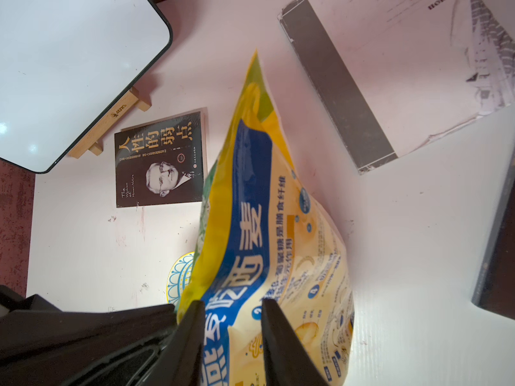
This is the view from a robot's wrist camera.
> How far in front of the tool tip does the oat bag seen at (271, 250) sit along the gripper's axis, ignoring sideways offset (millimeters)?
20 millimeters
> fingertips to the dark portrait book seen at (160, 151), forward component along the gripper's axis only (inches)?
12.9 inches
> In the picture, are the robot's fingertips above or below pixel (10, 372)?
Above
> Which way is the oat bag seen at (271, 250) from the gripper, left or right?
Right
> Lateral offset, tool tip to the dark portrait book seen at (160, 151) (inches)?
Left by 5.3 inches
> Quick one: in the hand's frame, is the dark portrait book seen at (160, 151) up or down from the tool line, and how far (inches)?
Down by 1.4 inches
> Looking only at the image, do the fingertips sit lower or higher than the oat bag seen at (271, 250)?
Lower
